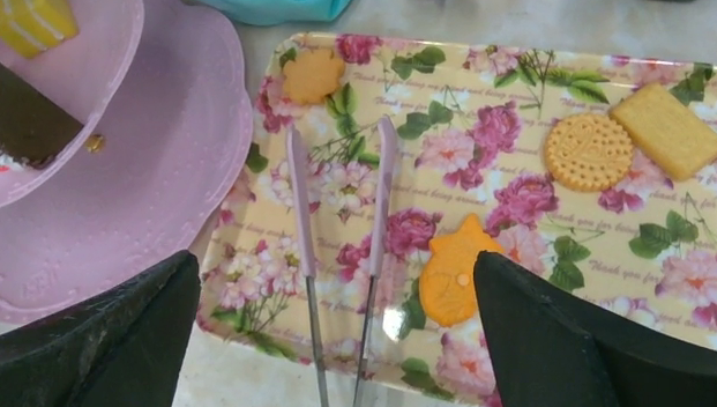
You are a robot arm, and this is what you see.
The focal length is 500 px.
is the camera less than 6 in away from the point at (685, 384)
yes
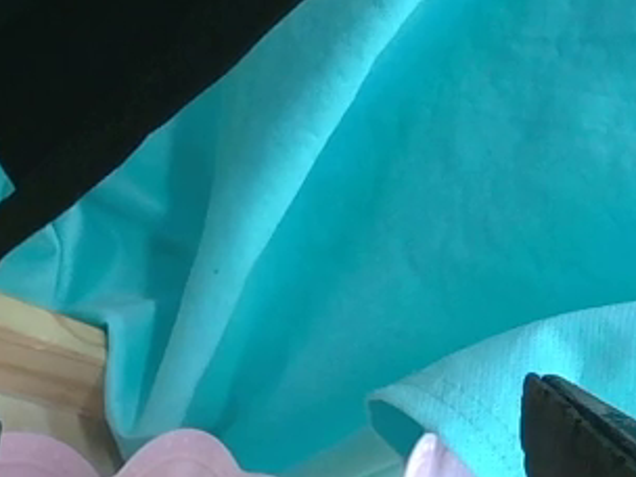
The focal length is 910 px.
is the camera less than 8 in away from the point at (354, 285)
no
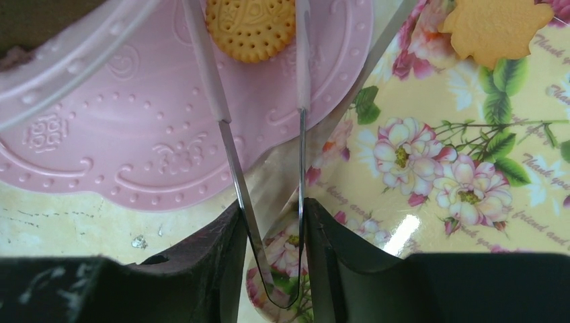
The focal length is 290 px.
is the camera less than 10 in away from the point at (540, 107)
yes
